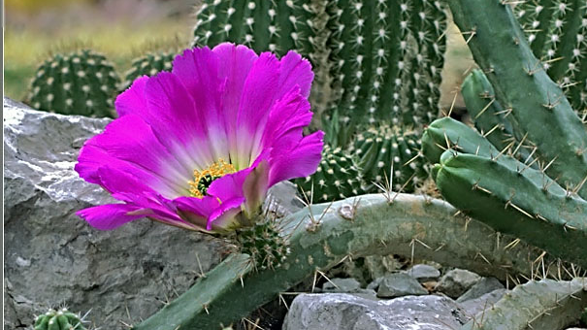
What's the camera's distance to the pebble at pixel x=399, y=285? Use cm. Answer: I'd estimate 74.2 cm.
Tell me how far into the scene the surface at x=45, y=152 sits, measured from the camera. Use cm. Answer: Close to 76.2 cm.
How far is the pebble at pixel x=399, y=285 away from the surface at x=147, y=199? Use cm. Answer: They're about 12.2 cm apart.
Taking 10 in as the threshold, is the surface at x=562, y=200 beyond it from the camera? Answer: yes
